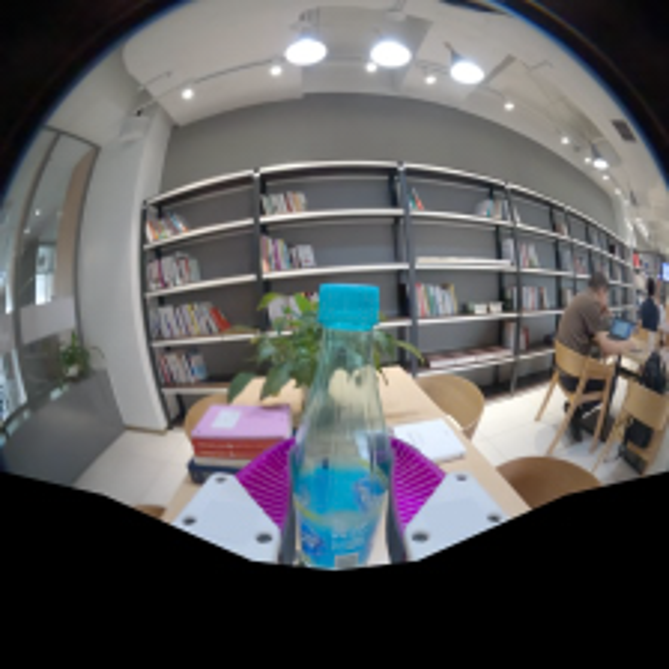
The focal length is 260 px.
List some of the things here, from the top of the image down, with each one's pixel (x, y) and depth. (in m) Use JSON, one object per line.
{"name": "green potted plant", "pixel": [291, 350], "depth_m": 0.620}
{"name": "wooden chair", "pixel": [458, 398], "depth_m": 0.911}
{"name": "pink book", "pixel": [219, 425], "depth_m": 0.479}
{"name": "white paper notebook", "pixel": [437, 440], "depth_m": 0.538}

